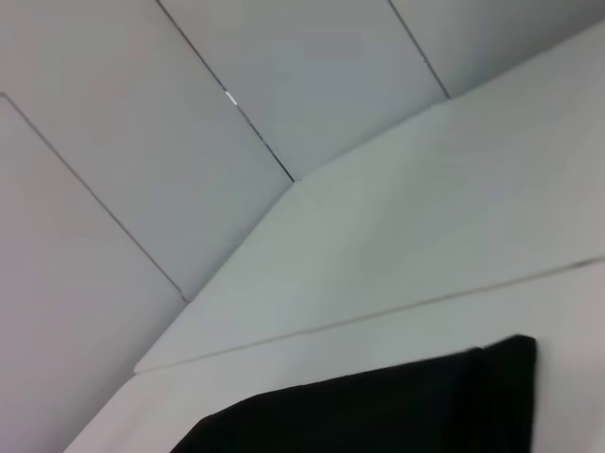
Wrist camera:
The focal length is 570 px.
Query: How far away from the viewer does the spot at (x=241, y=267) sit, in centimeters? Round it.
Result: 101 cm
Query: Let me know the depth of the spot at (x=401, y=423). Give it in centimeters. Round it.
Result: 38 cm
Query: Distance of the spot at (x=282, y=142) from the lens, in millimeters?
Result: 1274 mm
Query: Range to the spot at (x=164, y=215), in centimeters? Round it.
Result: 108 cm
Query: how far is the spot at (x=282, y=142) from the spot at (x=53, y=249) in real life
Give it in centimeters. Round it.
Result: 54 cm
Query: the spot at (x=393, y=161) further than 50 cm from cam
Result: yep
